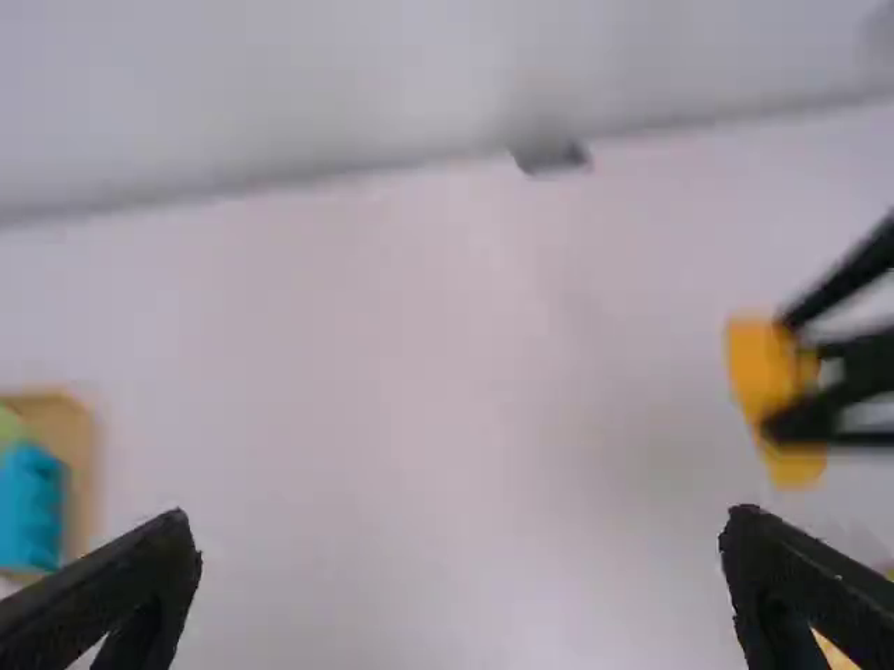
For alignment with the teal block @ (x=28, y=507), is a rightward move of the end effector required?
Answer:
No.
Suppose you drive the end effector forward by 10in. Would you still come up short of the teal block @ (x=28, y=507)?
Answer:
No.
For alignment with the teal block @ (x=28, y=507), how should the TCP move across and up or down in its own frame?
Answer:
Left by 8.3in, down by 4.6in.
